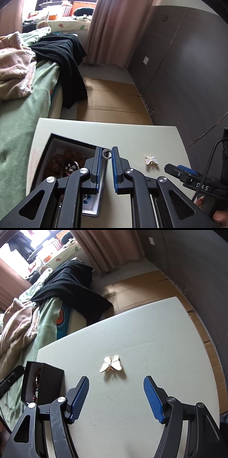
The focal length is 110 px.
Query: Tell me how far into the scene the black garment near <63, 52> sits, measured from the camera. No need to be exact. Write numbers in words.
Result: Forty-seven centimetres.
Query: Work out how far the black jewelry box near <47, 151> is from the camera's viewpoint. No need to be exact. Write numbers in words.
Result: Fourteen centimetres.
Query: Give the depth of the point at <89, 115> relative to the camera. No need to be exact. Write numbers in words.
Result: Eighty-four centimetres.
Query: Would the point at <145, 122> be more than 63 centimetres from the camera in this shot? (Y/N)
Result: Y.
